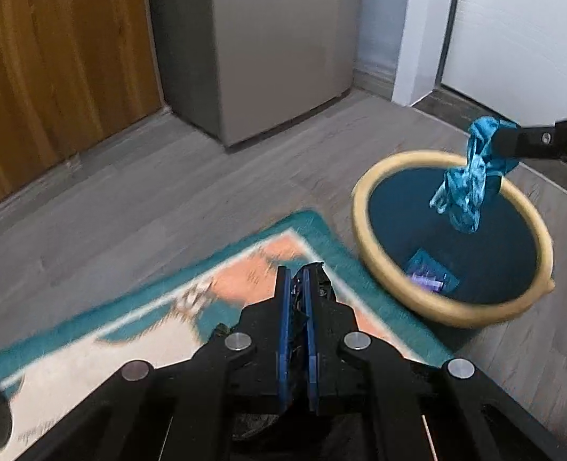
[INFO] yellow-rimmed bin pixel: (450, 314)
